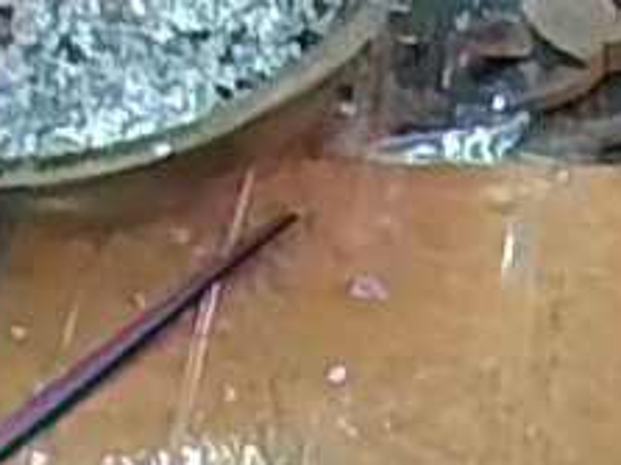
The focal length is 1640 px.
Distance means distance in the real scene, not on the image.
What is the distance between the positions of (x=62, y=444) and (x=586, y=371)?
0.306ft

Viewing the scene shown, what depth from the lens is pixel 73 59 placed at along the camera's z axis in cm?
36.0

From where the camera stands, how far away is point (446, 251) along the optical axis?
316 millimetres

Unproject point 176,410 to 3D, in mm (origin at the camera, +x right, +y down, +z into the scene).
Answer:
(-23, 32, 300)

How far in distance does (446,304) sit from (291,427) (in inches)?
1.48

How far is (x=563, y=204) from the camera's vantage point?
0.320m

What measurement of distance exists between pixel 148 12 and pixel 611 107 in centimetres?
10.4

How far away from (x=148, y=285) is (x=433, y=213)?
2.21 inches

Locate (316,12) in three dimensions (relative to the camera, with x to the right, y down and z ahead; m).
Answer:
(0.001, -0.047, 0.357)

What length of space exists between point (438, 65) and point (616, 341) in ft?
0.276

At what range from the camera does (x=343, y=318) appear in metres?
0.309

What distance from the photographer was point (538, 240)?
1.030ft

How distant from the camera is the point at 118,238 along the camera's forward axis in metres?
0.330

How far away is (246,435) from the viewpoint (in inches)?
11.55

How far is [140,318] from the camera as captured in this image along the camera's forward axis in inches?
12.36

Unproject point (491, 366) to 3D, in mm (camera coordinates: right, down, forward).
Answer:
(33, 24, 297)

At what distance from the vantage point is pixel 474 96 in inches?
13.69
